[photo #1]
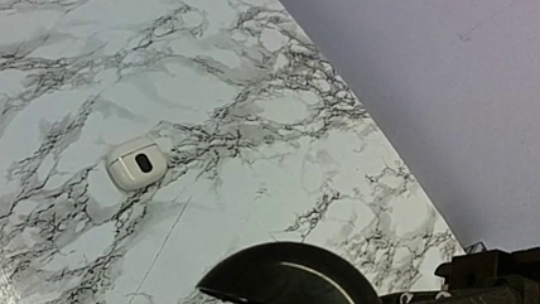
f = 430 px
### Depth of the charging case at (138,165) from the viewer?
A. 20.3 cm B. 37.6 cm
B. 37.6 cm

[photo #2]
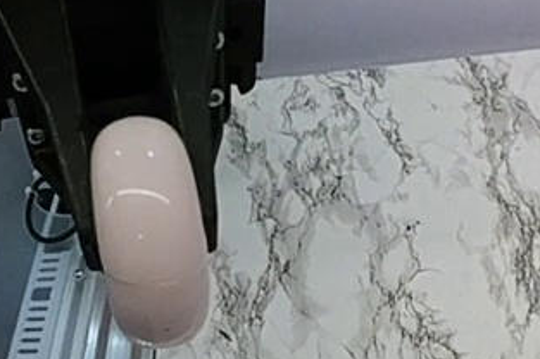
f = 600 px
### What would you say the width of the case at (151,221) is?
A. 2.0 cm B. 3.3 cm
A. 2.0 cm

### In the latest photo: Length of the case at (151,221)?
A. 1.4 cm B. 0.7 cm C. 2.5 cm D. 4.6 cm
D. 4.6 cm

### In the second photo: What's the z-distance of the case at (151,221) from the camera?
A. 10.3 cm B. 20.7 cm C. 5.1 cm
A. 10.3 cm

